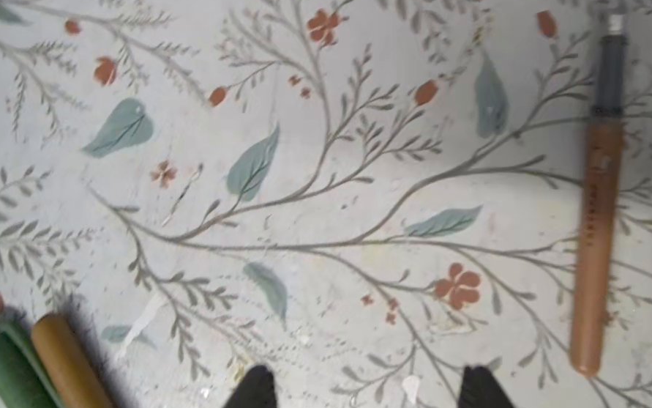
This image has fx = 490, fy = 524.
quick q: the surface at (222,222) under 9.5 centimetres from the cam? Reply YES or NO.
=> NO
quick q: the surface at (638,302) under 7 centimetres from the cam? Reply YES or NO.
=> NO
quick q: the surface at (413,66) under 40 centimetres from the cam? Reply YES or NO.
=> YES
quick q: the surface at (274,146) under 9.2 centimetres from the cam? Reply YES or NO.
=> NO
quick q: the surface at (269,284) under 8.2 centimetres from the cam? Reply YES or NO.
=> NO
